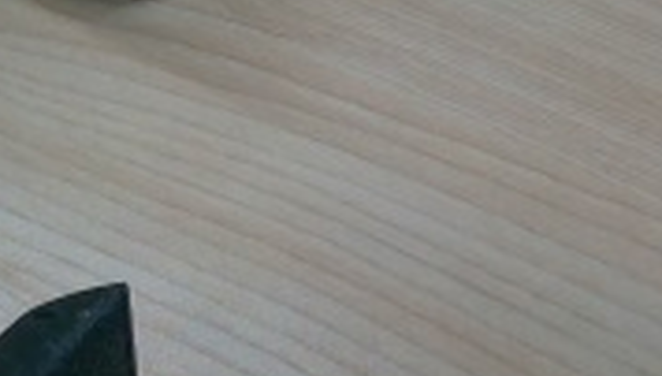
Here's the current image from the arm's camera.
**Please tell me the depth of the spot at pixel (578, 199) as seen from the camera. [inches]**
roughly 6.4 in

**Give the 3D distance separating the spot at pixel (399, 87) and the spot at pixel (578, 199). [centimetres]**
roughly 4.9 cm

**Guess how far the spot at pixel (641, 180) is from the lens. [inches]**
roughly 6.6 in

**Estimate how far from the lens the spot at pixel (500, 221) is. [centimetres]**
roughly 15.7 cm

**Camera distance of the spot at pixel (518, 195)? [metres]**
roughly 0.163 m

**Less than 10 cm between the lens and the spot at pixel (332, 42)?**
no

